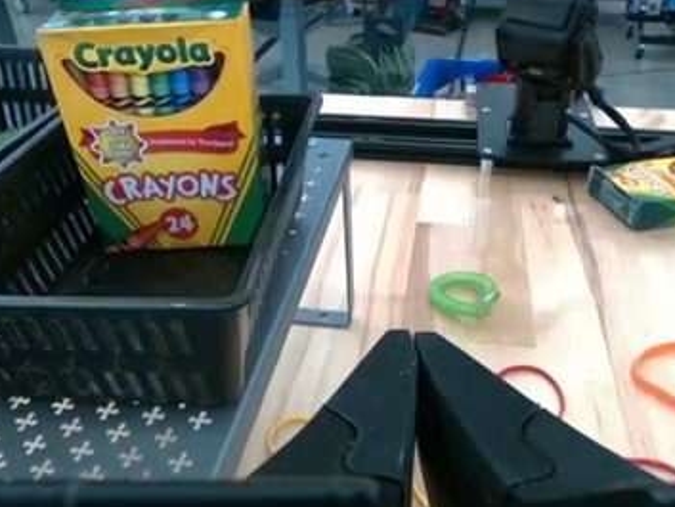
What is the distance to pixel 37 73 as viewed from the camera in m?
0.36

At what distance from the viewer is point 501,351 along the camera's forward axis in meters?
0.41

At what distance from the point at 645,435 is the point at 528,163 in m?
0.32

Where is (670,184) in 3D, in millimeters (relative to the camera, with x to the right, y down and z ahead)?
(294, -61, 535)

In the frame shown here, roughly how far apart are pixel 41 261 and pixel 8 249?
0.02m

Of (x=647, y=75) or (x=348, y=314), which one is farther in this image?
(x=647, y=75)

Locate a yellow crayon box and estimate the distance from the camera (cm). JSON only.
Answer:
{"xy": [153, 108], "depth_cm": 23.6}

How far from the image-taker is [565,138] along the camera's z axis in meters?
0.61

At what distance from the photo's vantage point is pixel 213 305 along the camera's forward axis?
163 mm

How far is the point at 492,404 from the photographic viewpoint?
0.07 metres

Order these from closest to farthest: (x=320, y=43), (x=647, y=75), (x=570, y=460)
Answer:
(x=570, y=460), (x=320, y=43), (x=647, y=75)

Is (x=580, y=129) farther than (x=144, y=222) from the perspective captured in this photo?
Yes

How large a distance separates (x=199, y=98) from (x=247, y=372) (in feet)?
0.34

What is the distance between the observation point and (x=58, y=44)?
0.22 metres

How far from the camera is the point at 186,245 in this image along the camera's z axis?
0.895 feet

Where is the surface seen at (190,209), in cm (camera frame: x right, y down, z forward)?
(-6.1, -1.8, 26.0)

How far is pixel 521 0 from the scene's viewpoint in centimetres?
55.7

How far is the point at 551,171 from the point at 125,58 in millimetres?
489

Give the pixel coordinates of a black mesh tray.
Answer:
(67, 318)
